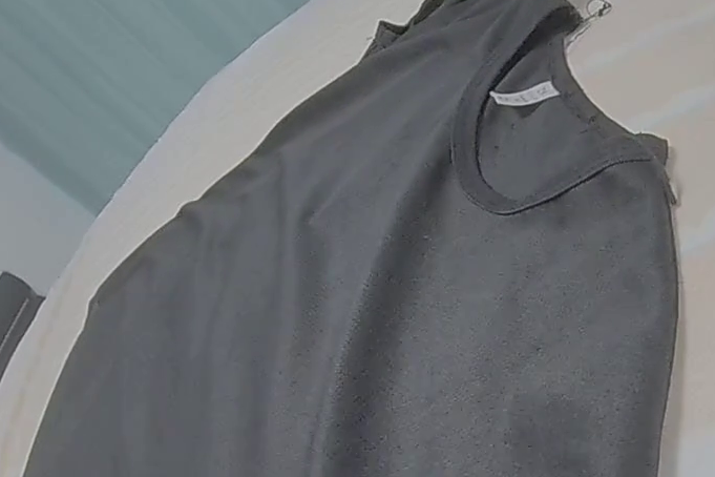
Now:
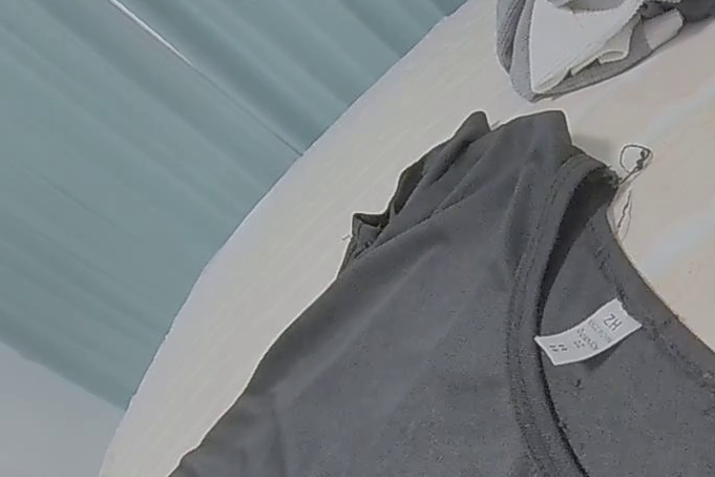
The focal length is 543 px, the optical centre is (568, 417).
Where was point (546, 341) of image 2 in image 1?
[496, 95]
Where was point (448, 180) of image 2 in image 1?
[461, 7]
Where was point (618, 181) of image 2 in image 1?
[580, 20]
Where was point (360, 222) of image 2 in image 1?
[384, 28]
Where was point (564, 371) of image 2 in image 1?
[504, 111]
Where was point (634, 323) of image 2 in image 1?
[557, 92]
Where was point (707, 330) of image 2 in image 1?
[600, 100]
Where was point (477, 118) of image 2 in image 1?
out of view
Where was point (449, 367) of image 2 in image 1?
[429, 119]
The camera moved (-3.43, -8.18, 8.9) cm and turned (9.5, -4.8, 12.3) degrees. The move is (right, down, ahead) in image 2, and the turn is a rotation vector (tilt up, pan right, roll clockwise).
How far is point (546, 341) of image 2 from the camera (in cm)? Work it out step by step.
Same point in image 1: (496, 95)
Lens distortion: too large to triangulate
Estimated depth ≈ 19.0 cm
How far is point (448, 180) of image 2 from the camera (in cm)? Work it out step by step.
Same point in image 1: (461, 7)
Lens distortion: too large to triangulate
Estimated depth ≈ 30.6 cm
